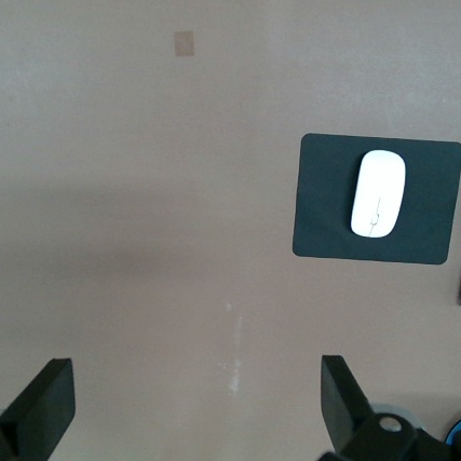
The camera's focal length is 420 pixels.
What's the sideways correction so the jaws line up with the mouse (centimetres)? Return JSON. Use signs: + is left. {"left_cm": -20.2}
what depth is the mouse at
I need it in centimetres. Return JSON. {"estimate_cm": 51.5}
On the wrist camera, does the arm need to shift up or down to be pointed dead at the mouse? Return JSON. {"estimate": "up"}
